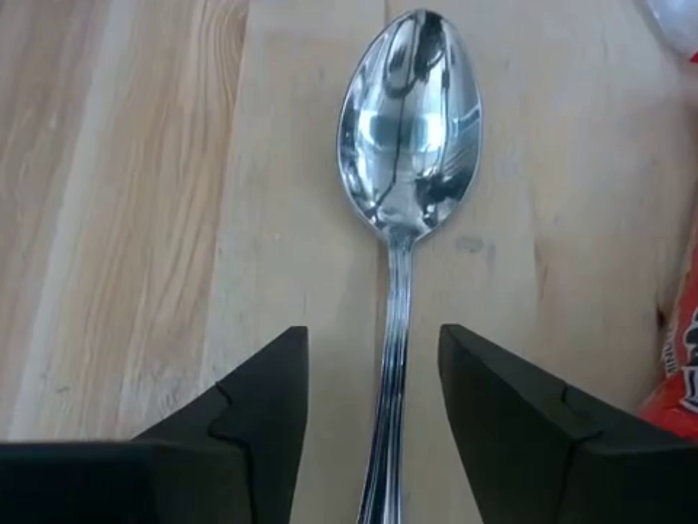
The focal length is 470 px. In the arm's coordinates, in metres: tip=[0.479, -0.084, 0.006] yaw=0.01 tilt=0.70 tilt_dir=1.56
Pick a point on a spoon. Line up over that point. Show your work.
Spoon: pixel (406, 160)
Going straight down, the gripper lands at: (377, 356)
Error right in the picture: about 0.007 m
Error up in the picture: about 0.045 m
Picture right, in the arm's axes = (cos(yaw), sin(yaw)) = (cos(0.01), sin(0.01)) = (1.000, 0.010)
Picture up, in the arm's axes = (-sin(yaw), cos(yaw)) = (-0.010, 1.000)
Move = error right * picture right + error up * picture up = 0.007 * (1.000, 0.010) + 0.045 * (-0.010, 1.000) = (0.007, 0.045) m
Goal = tip + move = (0.479, -0.084) + (0.007, 0.045) = (0.486, -0.039) m
Distance to move = sqrt(0.007^2 + 0.045^2) = 0.046 m
Lined up to begin with (within 0.02 m)? 0.046 >= 0.02, so no
